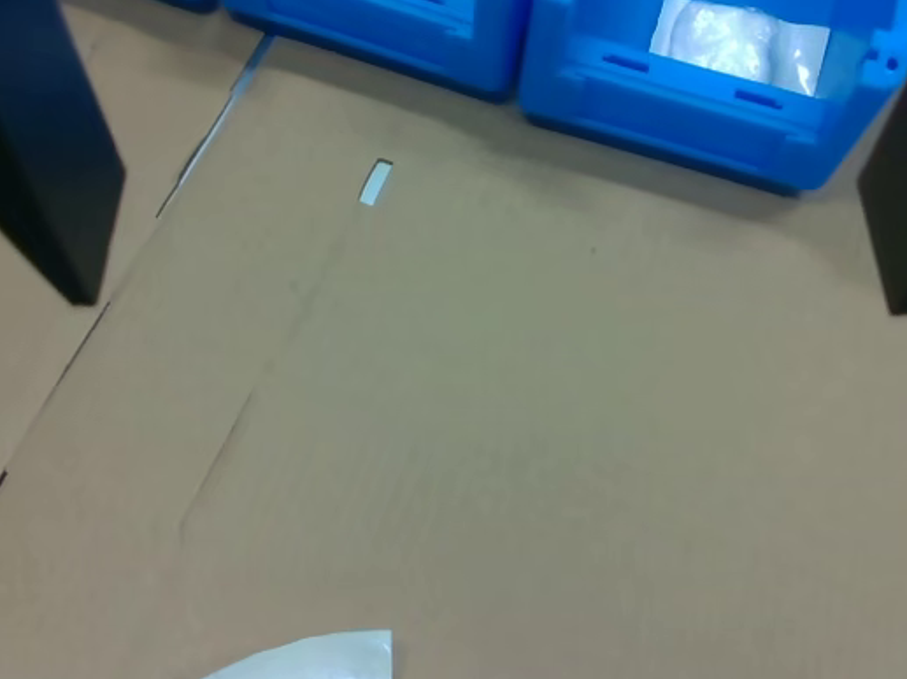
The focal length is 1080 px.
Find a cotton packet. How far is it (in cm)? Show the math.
Location: (742, 42)
Endpoints: (660, 21), (822, 63)
Size in the image = sqrt((822 - 660)^2 + (63 - 21)^2) = 167 px
True size ≈ 8.1 cm
Distance from the camera = focal length * true size / size in the image = 1080 * 8.1 / 167 = 52.4 cm
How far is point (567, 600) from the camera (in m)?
0.417
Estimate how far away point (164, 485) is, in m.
0.427
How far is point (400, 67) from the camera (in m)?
0.539
